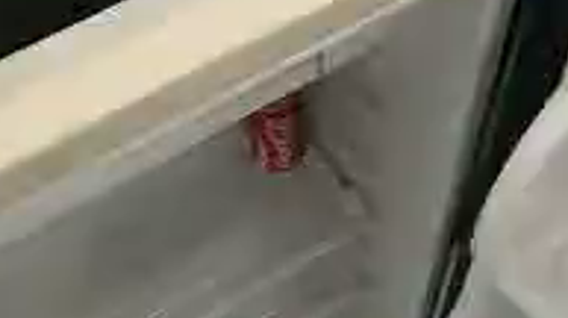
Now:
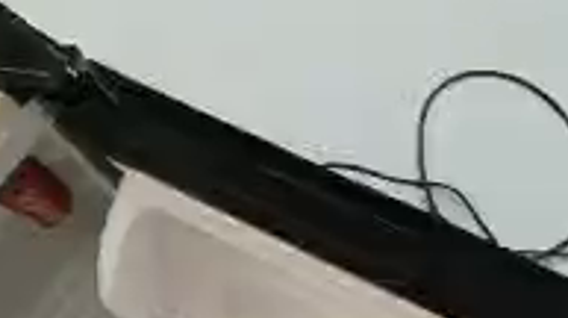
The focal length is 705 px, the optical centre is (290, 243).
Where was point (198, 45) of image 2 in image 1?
hidden
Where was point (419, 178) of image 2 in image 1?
out of view
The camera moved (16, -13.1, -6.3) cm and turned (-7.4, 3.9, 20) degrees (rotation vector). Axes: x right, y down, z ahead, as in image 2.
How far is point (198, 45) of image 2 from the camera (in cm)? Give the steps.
In image 1: hidden, so can't triangulate
Depth by eye ≈ 130.3 cm
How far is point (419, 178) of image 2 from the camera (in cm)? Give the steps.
In image 1: out of view, so can't triangulate
Depth by eye ≈ 116.2 cm
